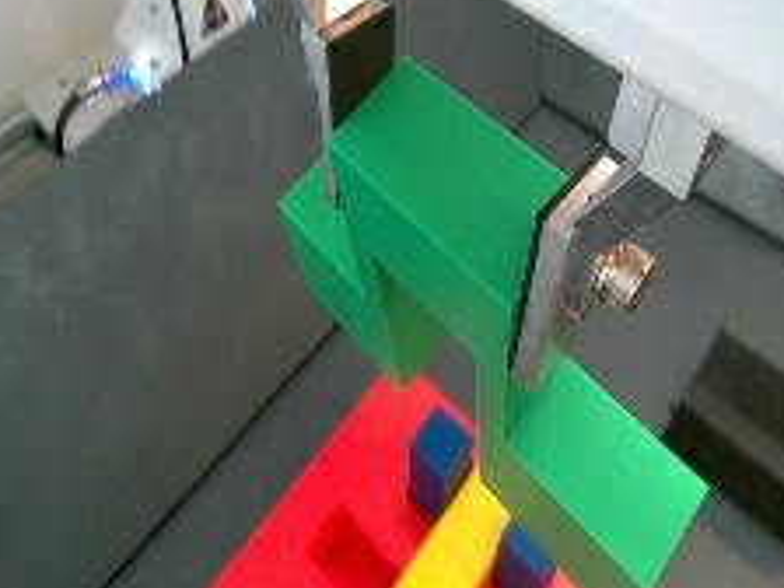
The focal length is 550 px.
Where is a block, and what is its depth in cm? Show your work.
Pixel: (442, 449)
Edges: (414, 496), (460, 427)
Size in the image = √((460 − 414)² + (496 − 427)²) = 83 px
Actual size ≈ 5.3 cm
Distance from the camera = focal length × actual size / size in the image = 550 × 5.3 / 83 = 35.1 cm
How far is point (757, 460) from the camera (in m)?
0.391
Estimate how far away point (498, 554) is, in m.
0.325
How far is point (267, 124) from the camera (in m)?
0.471
